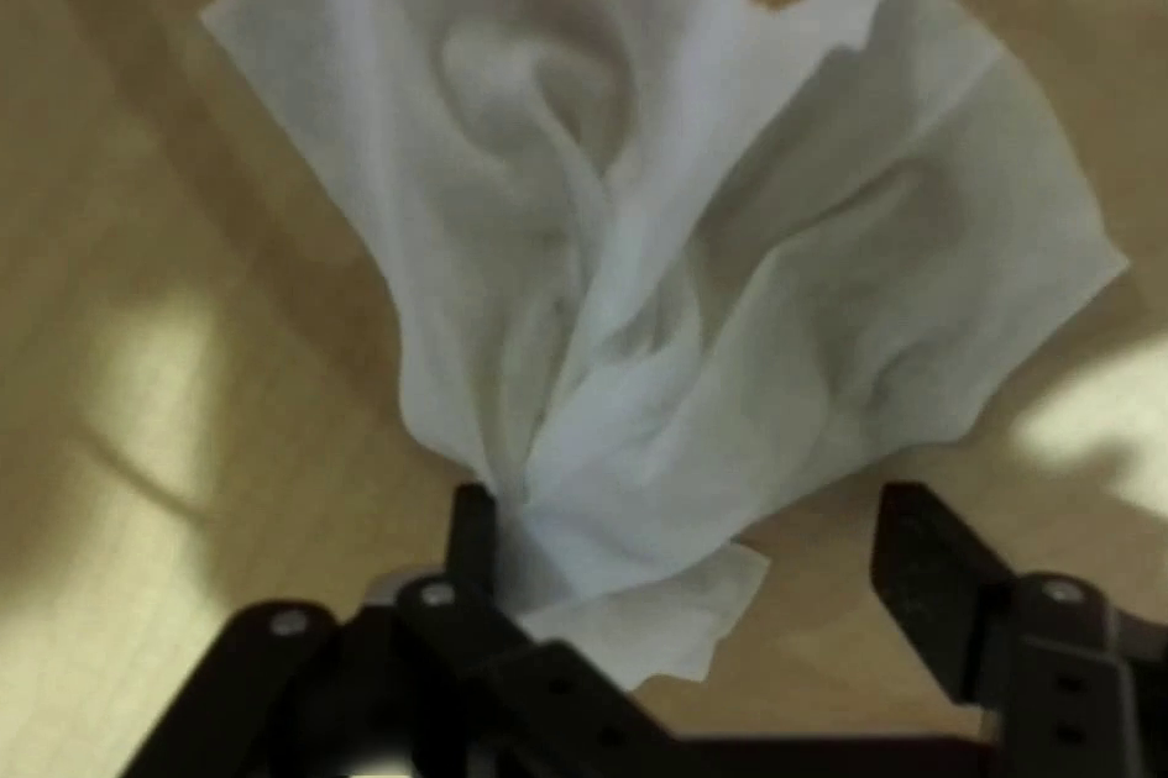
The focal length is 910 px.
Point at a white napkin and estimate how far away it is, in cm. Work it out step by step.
Position in the image: (723, 211)
Edge pixels: (400, 369), (1015, 62)
Apparent size = √((1015 - 400)² + (369 - 62)²) = 687 px
True size ≈ 10.4 cm
Distance = focal length · true size / apparent size = 910 · 10.4 / 687 = 13.8 cm
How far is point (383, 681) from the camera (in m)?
0.114
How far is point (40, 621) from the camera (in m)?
0.228
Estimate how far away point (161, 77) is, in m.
0.150
